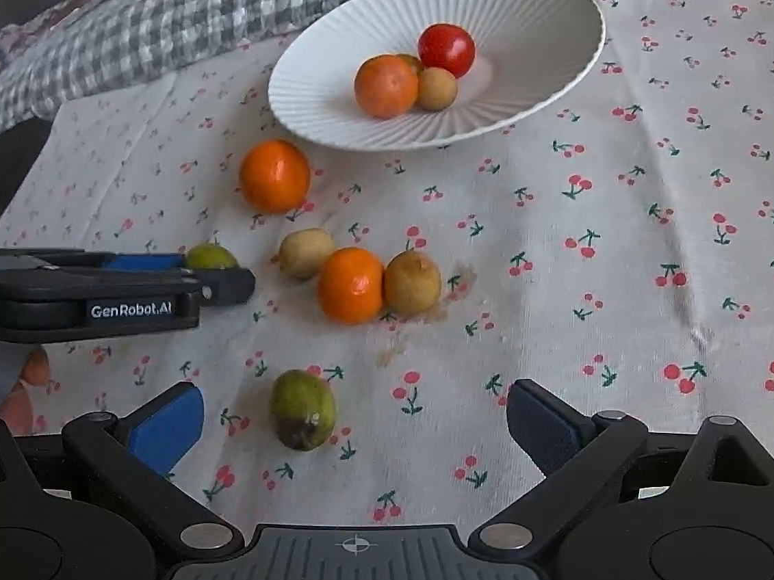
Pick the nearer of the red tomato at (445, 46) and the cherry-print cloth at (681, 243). The cherry-print cloth is closer.
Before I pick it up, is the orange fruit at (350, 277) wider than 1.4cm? yes
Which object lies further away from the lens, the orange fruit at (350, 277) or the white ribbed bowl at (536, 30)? I'd go with the white ribbed bowl.
